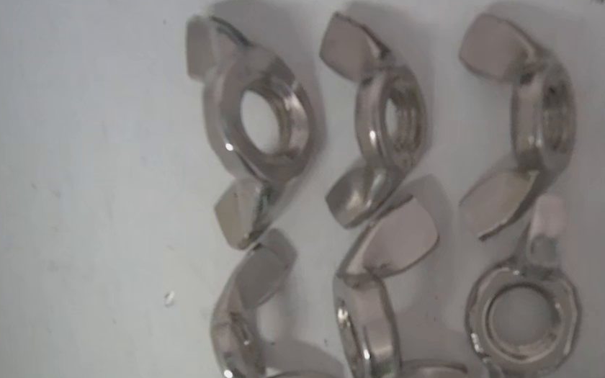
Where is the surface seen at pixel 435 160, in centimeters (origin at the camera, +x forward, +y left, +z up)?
(8.7, -2.4, 0.4)

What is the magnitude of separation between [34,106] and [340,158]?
0.065 m

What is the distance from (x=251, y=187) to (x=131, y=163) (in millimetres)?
29

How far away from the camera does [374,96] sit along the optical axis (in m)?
0.084

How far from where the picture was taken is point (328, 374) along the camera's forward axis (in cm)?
9.2

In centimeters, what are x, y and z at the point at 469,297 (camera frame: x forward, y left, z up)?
(8.3, -3.0, -1.8)

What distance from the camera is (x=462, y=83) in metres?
0.086

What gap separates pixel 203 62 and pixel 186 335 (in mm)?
50

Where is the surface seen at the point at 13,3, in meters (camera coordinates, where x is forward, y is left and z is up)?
(0.112, 0.057, 0.033)

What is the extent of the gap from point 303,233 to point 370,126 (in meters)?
0.023

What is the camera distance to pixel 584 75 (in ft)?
0.263

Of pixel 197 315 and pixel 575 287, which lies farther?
pixel 197 315

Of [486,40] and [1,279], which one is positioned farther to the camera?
[1,279]

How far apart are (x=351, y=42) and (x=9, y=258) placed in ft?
0.281

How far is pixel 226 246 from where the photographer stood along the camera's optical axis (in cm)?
9.9

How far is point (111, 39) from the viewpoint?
10.6cm

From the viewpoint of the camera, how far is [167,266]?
0.103m

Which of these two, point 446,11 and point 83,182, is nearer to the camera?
point 446,11

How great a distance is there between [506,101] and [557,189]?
0.054 feet

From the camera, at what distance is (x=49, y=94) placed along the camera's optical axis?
110mm

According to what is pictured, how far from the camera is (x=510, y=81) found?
82 mm
